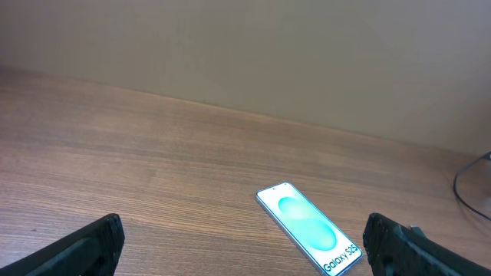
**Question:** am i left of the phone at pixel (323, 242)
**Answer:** Yes.

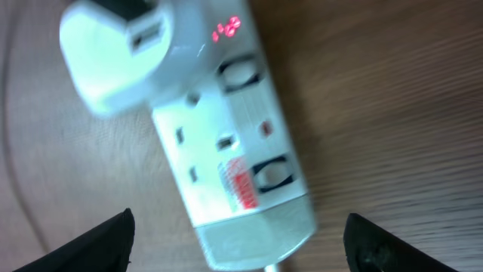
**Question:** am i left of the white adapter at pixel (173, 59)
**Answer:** No.

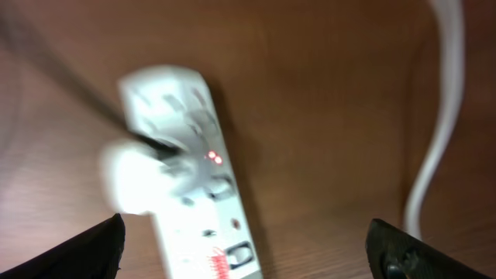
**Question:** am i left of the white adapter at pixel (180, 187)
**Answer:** No.

